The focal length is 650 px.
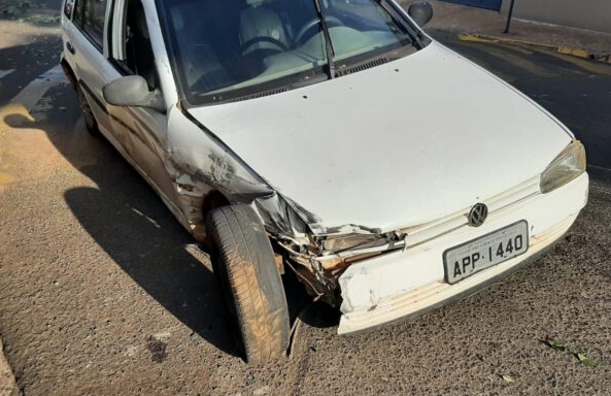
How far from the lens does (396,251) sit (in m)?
2.86

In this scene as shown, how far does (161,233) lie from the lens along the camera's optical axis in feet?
14.6

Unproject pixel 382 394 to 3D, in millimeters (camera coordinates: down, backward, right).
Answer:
(907, -2977, 357)

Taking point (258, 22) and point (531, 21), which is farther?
point (531, 21)

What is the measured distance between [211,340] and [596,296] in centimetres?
212

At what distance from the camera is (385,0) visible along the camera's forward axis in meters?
4.46

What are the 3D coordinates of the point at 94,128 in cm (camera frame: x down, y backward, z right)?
(-64, -601, -195)

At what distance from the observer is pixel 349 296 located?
281 cm

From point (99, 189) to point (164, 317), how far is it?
6.32ft

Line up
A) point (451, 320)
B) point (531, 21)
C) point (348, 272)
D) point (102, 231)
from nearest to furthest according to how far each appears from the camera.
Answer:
point (348, 272) → point (451, 320) → point (102, 231) → point (531, 21)

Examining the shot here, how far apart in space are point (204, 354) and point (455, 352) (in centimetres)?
127

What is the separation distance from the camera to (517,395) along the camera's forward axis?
115 inches

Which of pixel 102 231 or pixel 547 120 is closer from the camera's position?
pixel 547 120

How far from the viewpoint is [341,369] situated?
3.14m

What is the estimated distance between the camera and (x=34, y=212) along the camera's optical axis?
15.7ft

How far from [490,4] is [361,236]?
10414mm

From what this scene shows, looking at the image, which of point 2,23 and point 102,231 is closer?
point 102,231

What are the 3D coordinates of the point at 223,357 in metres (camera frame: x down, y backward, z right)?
(0.81, -3.28, -0.42)

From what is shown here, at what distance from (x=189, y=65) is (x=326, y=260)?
1574 mm

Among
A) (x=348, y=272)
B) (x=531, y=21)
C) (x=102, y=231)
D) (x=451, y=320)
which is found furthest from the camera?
(x=531, y=21)

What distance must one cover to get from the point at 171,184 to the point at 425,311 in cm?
170

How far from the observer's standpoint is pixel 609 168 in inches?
203

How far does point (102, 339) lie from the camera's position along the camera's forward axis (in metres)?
3.45
